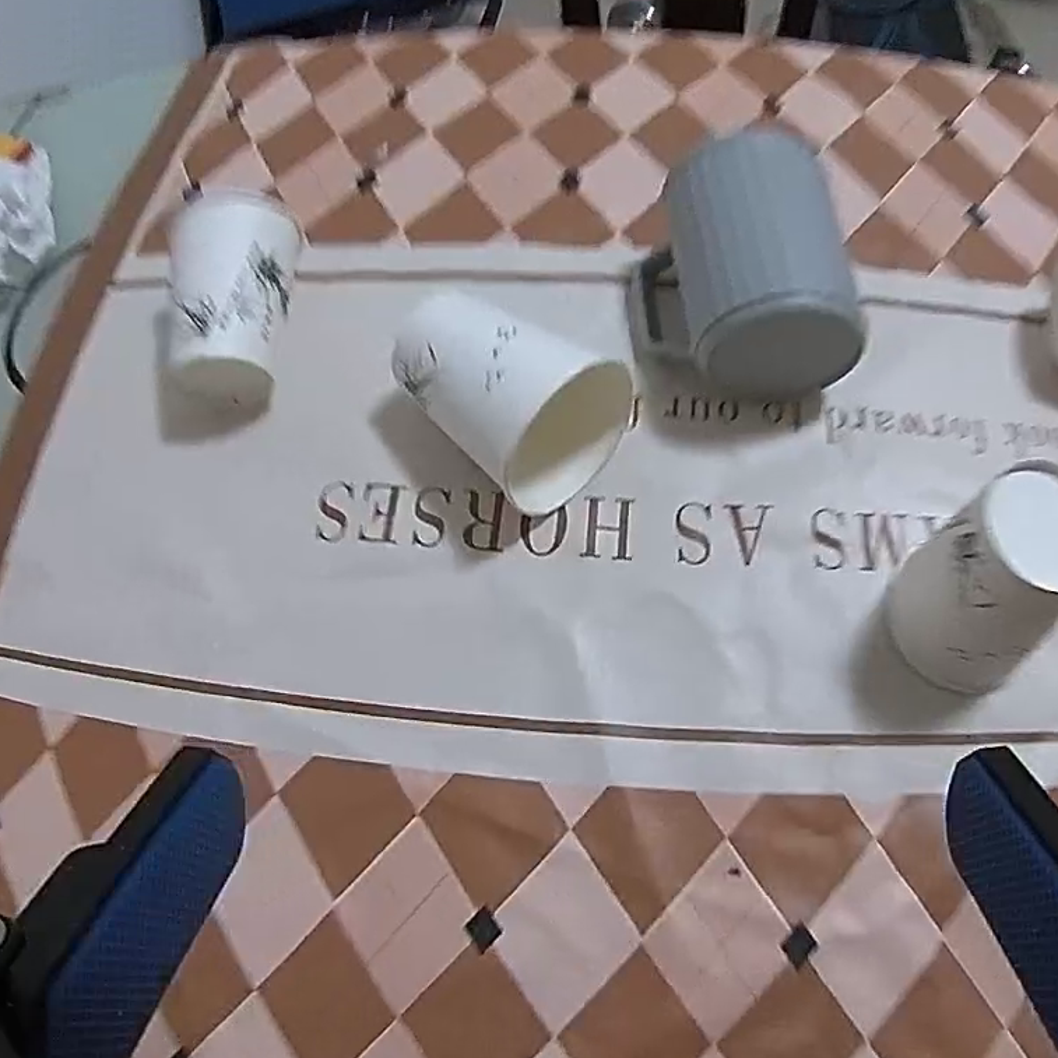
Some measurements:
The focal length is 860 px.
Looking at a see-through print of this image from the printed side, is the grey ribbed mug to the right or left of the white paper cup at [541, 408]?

right

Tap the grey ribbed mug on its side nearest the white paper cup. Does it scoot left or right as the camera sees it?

right

